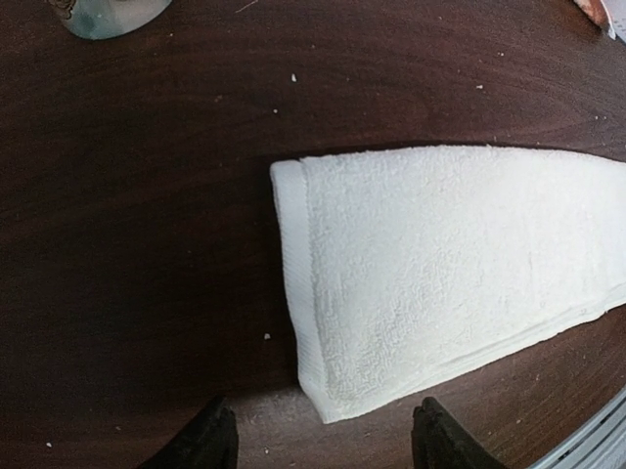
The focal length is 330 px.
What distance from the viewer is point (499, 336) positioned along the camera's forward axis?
16.9 cm

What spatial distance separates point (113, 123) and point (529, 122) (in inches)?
10.06

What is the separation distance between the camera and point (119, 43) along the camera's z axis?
13.0 centimetres

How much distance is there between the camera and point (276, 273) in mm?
146

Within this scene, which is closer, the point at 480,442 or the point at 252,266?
the point at 252,266

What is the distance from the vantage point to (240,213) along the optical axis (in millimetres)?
143

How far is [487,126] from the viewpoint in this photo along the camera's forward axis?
179mm

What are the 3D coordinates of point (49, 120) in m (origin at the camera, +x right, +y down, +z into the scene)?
(-0.139, -0.063, 0.120)

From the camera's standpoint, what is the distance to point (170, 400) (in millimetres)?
131

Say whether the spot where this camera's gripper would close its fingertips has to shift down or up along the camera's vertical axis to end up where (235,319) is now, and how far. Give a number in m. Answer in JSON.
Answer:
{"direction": "up", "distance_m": 0.020}

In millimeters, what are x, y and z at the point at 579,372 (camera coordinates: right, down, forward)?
(210, 104, 196)

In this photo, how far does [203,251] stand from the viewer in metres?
0.138

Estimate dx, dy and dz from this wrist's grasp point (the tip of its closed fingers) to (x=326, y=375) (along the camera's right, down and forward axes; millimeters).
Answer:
(1, 5, 45)

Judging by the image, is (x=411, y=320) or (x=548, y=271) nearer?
(x=411, y=320)

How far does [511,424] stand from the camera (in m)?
0.176

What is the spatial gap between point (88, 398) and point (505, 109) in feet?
0.966

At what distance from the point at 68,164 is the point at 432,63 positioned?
0.208 m

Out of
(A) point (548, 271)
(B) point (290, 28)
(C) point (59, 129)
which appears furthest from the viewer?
(A) point (548, 271)

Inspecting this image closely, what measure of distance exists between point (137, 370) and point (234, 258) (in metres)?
0.071

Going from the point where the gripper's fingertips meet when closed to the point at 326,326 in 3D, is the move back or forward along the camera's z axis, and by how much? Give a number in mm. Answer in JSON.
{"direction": "forward", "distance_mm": 46}

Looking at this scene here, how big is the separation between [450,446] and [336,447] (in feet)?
0.345

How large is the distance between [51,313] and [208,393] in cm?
8.7

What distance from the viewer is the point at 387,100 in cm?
16.3

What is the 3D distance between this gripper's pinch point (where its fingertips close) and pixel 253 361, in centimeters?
5.8

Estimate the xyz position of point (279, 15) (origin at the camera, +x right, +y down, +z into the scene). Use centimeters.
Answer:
(-2.3, -12.7, 15.1)

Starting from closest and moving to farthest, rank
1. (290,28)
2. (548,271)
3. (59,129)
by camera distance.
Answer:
(59,129) < (290,28) < (548,271)
